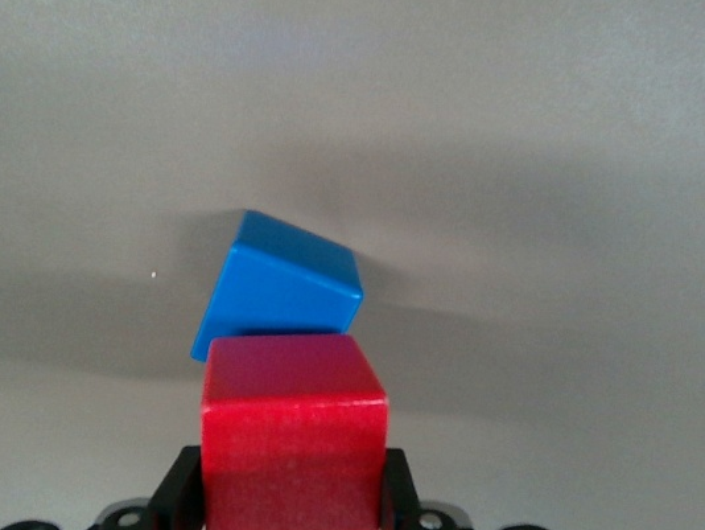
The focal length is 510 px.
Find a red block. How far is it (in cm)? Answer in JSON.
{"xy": [293, 403], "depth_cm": 13.5}
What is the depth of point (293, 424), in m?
0.135
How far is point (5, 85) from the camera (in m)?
0.188
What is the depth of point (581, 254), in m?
0.224
